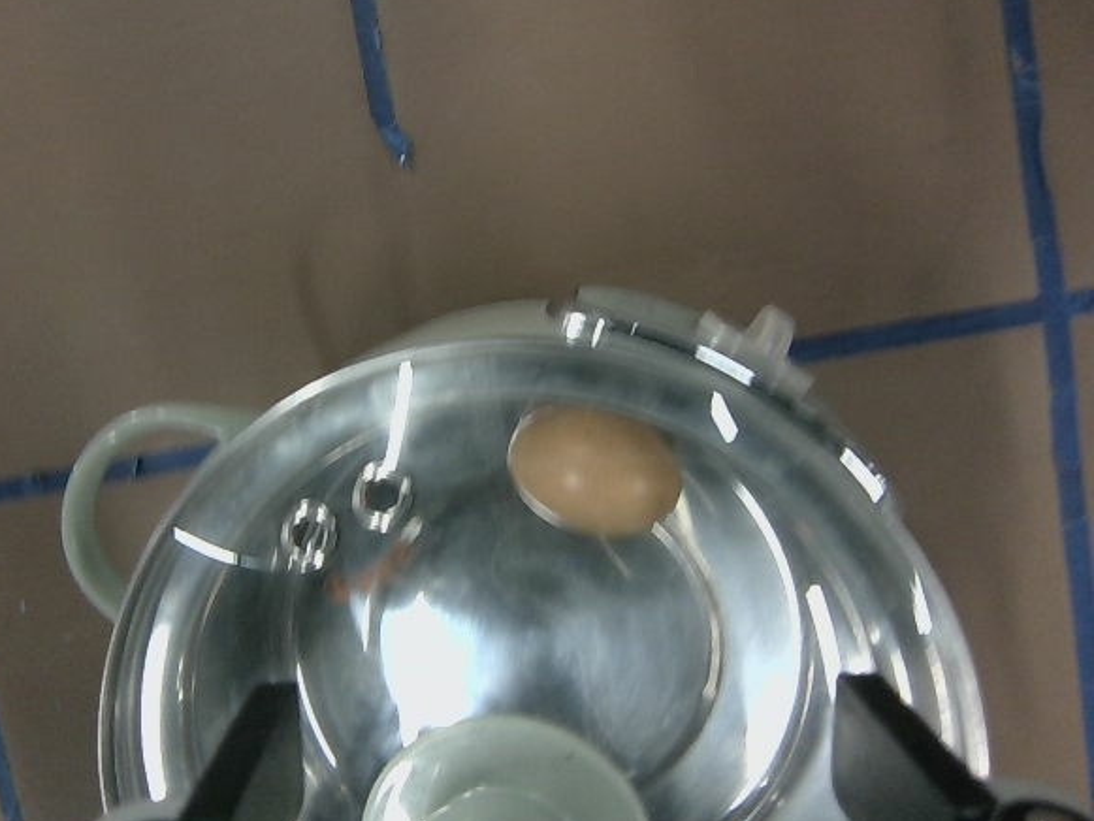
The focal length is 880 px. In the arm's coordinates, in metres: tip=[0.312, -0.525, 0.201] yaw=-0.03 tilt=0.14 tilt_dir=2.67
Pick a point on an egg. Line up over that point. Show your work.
Egg: at (594, 469)
Where the gripper would land: (582, 531)
Gap right in the image ≈ 0.004 m
Gap up in the image ≈ 0.022 m
Image right, in the arm's axes = (cos(yaw), sin(yaw)) = (cos(-0.03), sin(-0.03)) = (1.000, -0.030)
Image up, in the arm's axes = (-sin(yaw), cos(yaw)) = (0.030, 1.000)
Move = gap right × image right + gap up × image up = 0.004 × (1.000, -0.030) + 0.022 × (0.030, 1.000) = (0.005, 0.022) m
Goal = tip + move = (0.312, -0.525) + (0.005, 0.022) = (0.317, -0.503) m
Length of the move = √(0.005² + 0.022²) = 0.023 m
Lined up to begin with (within 0.02 m)? 0.023 ≥ 0.02, so no
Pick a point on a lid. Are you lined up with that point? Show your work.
Lid: at (368, 550)
Where the gripper would land: (582, 531)
Gap right in the image ≈ -0.080 m
Gap up in the image ≈ -0.012 m
Image right, in the arm's axes = (cos(yaw), sin(yaw)) = (cos(-0.03), sin(-0.03)) = (1.000, -0.030)
Image up, in the arm's axes = (-sin(yaw), cos(yaw)) = (0.030, 1.000)
Move = gap right × image right + gap up × image up = -0.080 × (1.000, -0.030) + (-0.012) × (0.030, 1.000) = (-0.080, -0.010) m
Goal = tip + move = (0.312, -0.525) + (-0.080, -0.010) = (0.232, -0.535) m
Length of the move = √((-0.080)² + (-0.010)²) = 0.081 m
Lined up (within 0.02 m)? 0.081 ≥ 0.02, so no
